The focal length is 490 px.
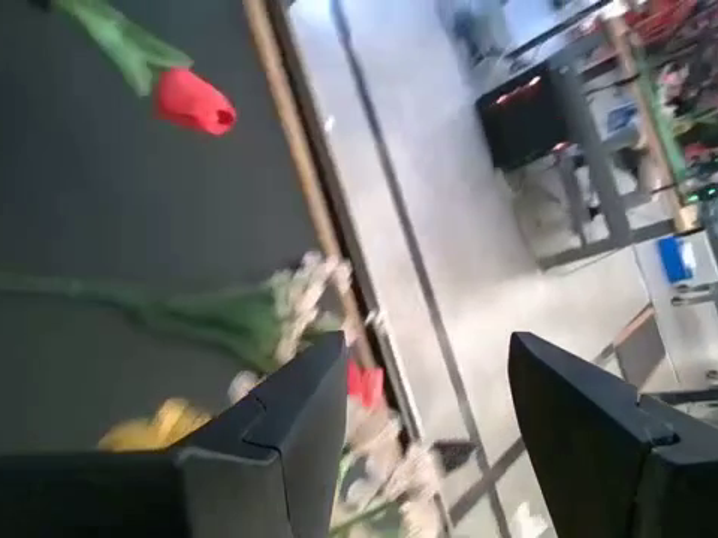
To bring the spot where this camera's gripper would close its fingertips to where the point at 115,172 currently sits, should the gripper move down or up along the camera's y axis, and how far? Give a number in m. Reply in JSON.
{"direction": "up", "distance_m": 0.096}

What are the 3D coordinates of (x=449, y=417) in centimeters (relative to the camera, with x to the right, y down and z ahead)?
(40.5, 66.1, 213.8)

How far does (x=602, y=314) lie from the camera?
12.735 ft

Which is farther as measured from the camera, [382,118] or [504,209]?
[504,209]

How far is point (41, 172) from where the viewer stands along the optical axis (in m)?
0.36

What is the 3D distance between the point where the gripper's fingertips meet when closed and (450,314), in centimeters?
231.3

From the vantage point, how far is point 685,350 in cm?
501.7

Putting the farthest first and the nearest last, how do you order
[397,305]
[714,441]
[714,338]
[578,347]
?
[714,338], [578,347], [397,305], [714,441]

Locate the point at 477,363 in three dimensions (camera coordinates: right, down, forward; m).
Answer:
(0.604, 0.479, 2.420)

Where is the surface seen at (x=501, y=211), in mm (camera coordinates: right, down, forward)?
(926, -372, 3082)

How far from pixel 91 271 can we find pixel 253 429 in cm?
35.8

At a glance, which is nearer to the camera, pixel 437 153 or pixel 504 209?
pixel 437 153

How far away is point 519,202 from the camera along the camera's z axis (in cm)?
333.6

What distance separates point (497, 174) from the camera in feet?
10.51

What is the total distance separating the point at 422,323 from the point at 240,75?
70.11 inches

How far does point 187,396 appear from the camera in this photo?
1.302ft

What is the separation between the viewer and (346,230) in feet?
1.85

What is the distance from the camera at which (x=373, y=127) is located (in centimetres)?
234.1

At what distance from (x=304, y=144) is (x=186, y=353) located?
10.94 inches

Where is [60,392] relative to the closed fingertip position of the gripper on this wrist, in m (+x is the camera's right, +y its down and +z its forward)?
(-0.217, 0.064, 0.229)

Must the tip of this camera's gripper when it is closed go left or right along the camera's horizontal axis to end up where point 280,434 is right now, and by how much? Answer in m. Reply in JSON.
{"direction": "left", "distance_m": 0.028}

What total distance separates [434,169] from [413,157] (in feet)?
0.61

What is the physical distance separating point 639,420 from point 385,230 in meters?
2.13

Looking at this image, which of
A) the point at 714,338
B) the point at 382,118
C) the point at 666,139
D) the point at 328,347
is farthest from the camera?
the point at 714,338

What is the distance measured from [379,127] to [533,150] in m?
1.22

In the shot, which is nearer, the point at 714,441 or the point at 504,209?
the point at 714,441

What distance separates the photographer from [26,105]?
370mm
